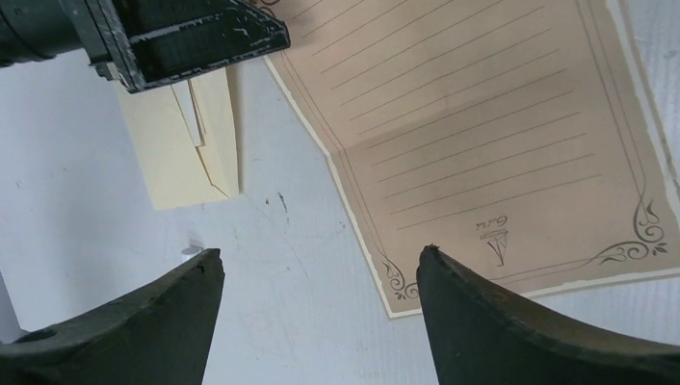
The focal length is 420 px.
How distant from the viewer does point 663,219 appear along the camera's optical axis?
0.221 m

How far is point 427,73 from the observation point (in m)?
0.257

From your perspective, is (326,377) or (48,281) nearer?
(326,377)

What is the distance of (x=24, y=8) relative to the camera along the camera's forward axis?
7.69 inches

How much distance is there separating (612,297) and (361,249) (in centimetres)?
15.9

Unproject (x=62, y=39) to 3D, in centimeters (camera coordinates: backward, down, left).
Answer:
(-20.9, -8.0, 14.5)

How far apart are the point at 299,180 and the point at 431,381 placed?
7.31 inches

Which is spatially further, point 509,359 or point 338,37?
point 338,37

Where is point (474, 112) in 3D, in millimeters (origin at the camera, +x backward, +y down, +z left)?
(-250, -48, -80)

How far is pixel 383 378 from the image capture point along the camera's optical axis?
33.3 cm

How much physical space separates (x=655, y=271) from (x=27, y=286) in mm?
779

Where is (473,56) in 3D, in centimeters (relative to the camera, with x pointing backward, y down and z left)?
(-24.3, -7.9, -7.7)

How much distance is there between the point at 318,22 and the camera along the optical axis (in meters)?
0.282

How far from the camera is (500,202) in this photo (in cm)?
25.6

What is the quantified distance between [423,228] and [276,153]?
12.8cm

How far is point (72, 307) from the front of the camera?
56.4 centimetres

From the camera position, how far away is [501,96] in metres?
0.242

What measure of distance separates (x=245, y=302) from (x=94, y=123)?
25.2 cm

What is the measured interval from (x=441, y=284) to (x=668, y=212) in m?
0.174

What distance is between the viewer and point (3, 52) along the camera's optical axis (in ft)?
0.686

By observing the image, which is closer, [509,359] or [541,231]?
[509,359]

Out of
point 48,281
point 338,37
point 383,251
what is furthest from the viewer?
point 48,281

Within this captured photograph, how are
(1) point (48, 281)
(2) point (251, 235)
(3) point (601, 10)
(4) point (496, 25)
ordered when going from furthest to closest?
(1) point (48, 281) > (2) point (251, 235) > (4) point (496, 25) > (3) point (601, 10)
